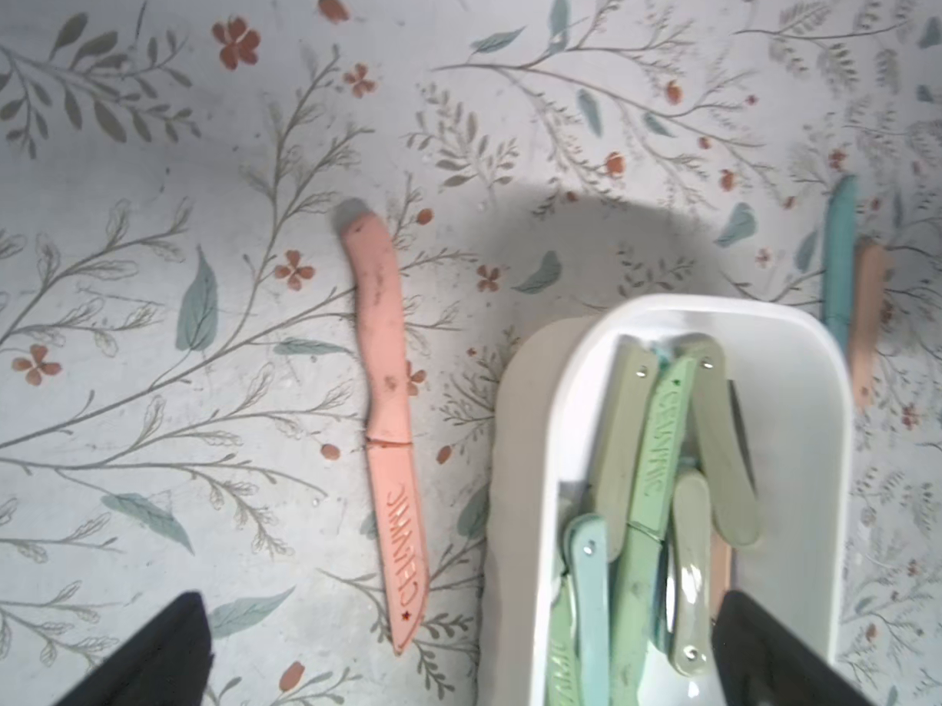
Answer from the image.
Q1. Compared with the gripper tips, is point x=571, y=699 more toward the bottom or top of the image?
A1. Bottom.

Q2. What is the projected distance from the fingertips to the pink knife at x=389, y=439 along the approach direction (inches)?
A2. 4.1 in.

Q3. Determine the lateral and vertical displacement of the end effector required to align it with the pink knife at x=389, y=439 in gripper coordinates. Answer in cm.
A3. Left: 2.8 cm and down: 4.6 cm.

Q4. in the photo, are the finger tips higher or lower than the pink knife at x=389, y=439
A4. Lower.

